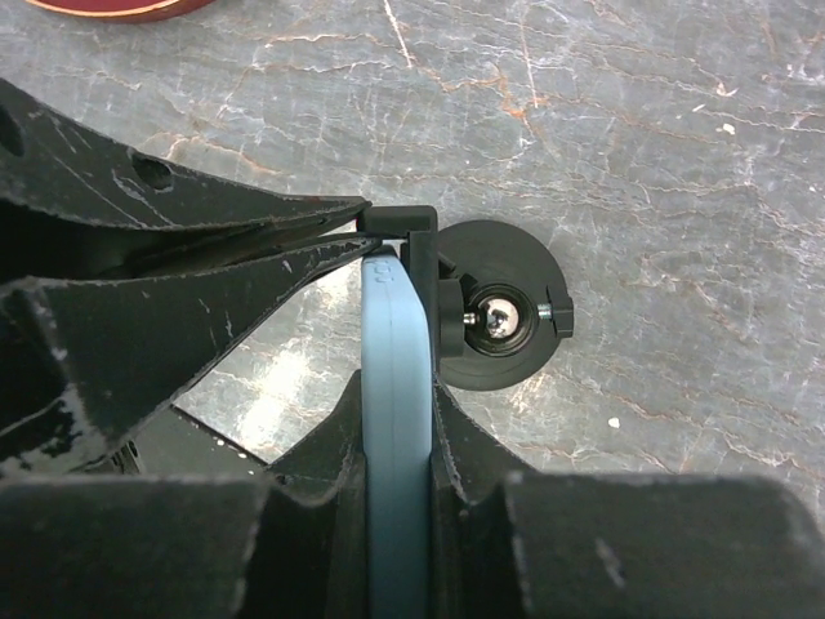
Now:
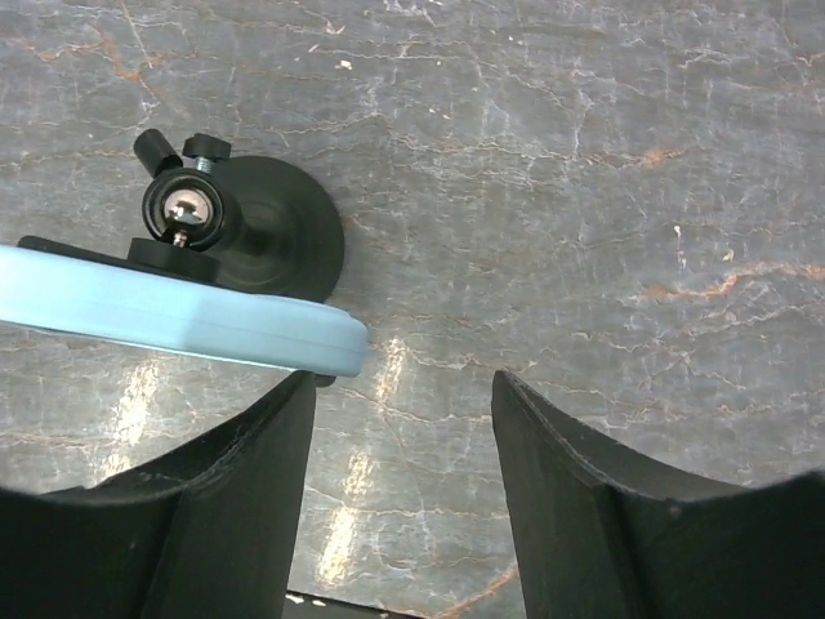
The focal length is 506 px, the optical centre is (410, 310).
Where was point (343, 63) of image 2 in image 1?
[726, 127]
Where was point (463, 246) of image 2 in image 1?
[811, 339]
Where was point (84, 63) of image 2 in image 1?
[478, 96]
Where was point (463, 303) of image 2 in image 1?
[795, 398]
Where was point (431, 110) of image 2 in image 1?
[811, 188]
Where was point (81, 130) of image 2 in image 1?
[461, 156]
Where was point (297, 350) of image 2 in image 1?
moved
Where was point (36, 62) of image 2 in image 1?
[438, 91]
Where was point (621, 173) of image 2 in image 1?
out of view
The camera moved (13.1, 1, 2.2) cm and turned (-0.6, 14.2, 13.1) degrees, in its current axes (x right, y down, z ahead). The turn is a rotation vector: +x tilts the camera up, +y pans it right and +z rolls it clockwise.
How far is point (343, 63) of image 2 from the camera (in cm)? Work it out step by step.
Same point in image 1: (726, 127)
Lens distortion: small
With the camera's turn undone = (726, 127) rotated by (0.6, -14.2, -13.1) degrees = (531, 93)
Parallax in x = 531 - 343 = 188 px
Pixels from centre = 531 - 410 = 121 px
Depth = (focal length * move right - pixels from centre * move ahead) / parallax = (506 * 13.1 - 121 * 2.2) / 188 = (6628.6 - 266.2) / 188 = 6362.4 / 188 = 33.8 cm
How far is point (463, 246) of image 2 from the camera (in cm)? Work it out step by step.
Same point in image 1: (811, 339)
Lens distortion: small
With the camera's turn undone = (811, 339) rotated by (0.6, -14.2, -13.1) degrees = (635, 264)
Parallax in x = 635 - 463 = 172 px
Pixels from centre = 635 - 410 = 225 px
Depth = (focal length * move right - pixels from centre * move ahead) / parallax = (506 * 13.1 - 225 * 2.2) / 172 = (6628.6 - 495) / 172 = 6133.6 / 172 = 35.7 cm
